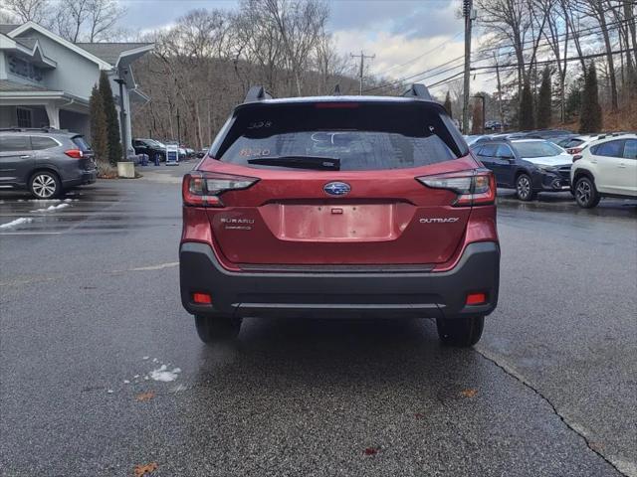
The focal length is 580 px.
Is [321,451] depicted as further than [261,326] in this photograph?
No

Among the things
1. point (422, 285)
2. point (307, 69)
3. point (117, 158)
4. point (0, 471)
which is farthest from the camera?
point (307, 69)

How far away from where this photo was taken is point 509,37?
56.8m

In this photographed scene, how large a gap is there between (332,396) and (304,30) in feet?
201

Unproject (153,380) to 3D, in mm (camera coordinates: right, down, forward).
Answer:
(-1066, 918, 3742)

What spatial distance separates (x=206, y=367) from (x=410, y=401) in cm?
141

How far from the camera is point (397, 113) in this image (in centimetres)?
362

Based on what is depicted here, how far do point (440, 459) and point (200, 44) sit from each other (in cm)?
7599

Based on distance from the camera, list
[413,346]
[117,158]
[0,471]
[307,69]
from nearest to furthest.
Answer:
[0,471]
[413,346]
[117,158]
[307,69]

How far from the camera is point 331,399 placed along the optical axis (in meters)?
3.45

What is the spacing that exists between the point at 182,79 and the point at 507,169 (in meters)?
64.3

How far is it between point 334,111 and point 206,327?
1.76 meters

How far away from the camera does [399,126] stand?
3.57 meters

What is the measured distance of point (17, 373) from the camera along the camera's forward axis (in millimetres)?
3877

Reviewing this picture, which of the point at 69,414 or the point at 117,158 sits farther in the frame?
the point at 117,158

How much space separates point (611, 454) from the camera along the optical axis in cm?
281

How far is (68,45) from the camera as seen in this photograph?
2955 centimetres

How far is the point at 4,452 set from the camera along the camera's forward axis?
2891 mm

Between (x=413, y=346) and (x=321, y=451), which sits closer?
(x=321, y=451)

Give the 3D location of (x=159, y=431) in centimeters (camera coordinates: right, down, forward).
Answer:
(-84, 103, 308)

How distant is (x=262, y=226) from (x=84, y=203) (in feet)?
43.6

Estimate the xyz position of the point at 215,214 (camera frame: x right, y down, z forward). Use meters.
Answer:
(-0.60, -0.14, 3.36)

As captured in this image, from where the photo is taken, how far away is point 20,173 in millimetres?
15383
